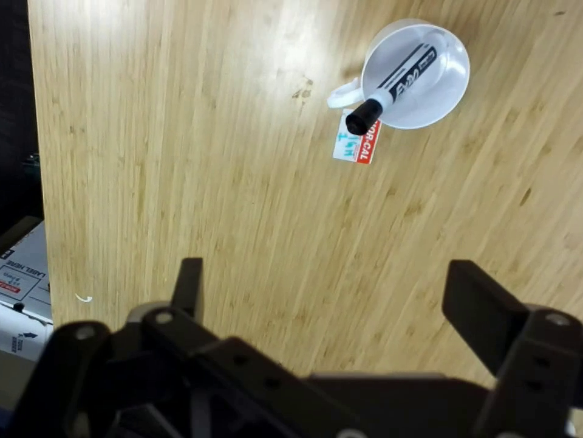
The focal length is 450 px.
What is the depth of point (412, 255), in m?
0.48
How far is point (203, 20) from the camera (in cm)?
41.0
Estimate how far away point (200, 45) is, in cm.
42.2
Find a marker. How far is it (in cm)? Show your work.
Position in the image: (395, 88)
Edge pixels: (349, 132), (441, 37)
Apparent size = sqrt((441 - 349)^2 + (132 - 37)^2) = 132 px
Physical size: about 9.4 cm
Depth = focal length * physical size / apparent size = 450 * 9.4 / 132 = 32.0 cm
